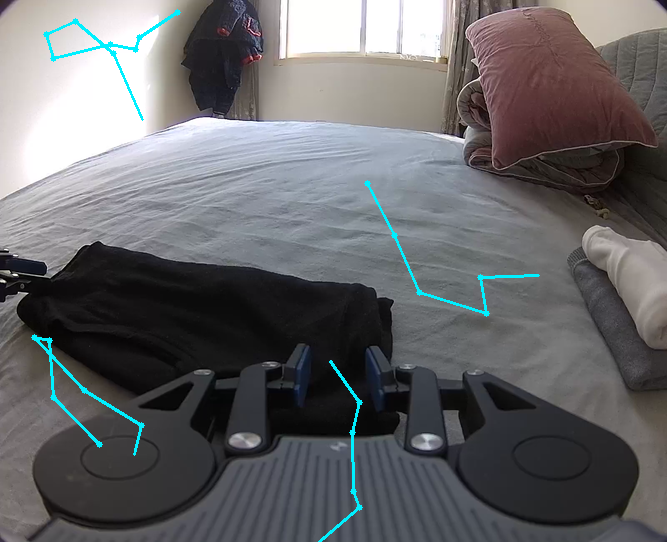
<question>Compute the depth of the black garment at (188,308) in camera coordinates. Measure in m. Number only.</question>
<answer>0.226</answer>
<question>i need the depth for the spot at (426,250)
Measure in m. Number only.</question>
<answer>0.340</answer>
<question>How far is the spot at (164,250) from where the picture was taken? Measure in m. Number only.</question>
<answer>0.334</answer>
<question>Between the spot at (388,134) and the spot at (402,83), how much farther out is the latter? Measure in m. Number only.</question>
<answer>0.901</answer>
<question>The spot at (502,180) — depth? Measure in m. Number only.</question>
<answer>0.658</answer>
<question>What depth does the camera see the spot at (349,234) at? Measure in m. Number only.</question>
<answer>0.376</answer>
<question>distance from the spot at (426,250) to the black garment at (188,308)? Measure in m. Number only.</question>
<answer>0.254</answer>
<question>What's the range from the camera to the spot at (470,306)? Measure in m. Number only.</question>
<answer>0.262</answer>
